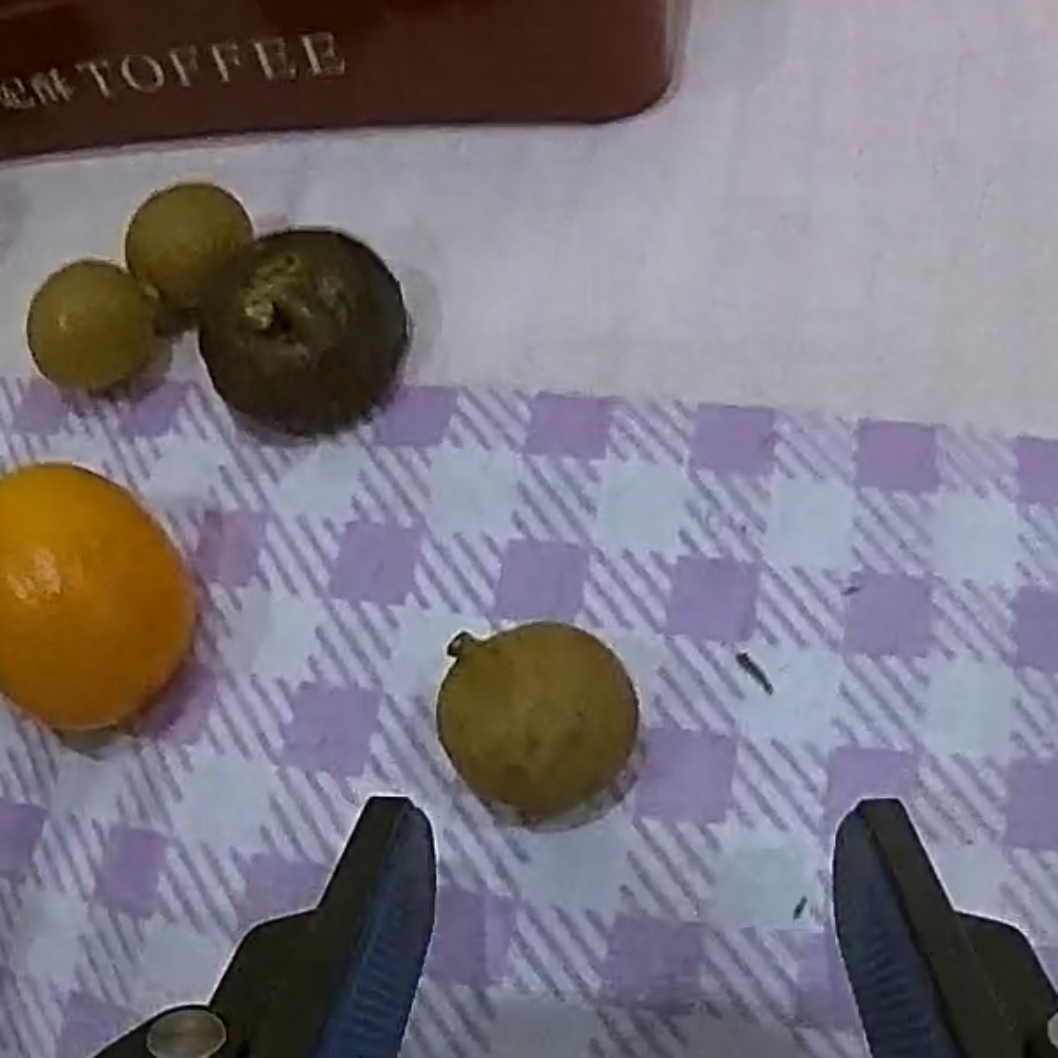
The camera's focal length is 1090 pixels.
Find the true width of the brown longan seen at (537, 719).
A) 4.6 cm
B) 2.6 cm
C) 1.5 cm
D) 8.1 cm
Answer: B) 2.6 cm
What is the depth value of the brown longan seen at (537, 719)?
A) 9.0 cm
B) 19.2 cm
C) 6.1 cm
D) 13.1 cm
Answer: D) 13.1 cm
